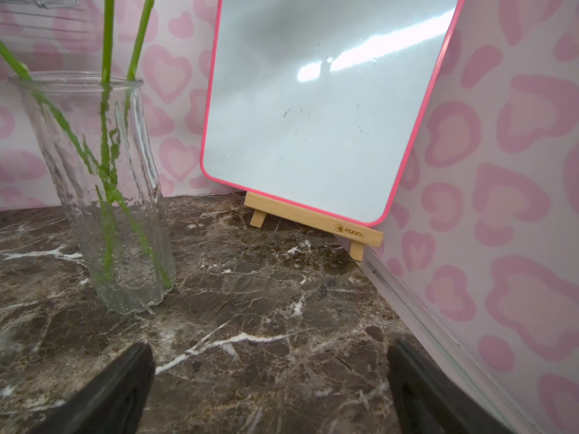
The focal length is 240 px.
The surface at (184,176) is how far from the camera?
That's 46.6 cm.
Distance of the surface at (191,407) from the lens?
That's 17.8 cm.
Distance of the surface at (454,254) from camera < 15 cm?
No
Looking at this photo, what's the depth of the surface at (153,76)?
Around 37.5 cm.
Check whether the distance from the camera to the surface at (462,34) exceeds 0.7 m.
No
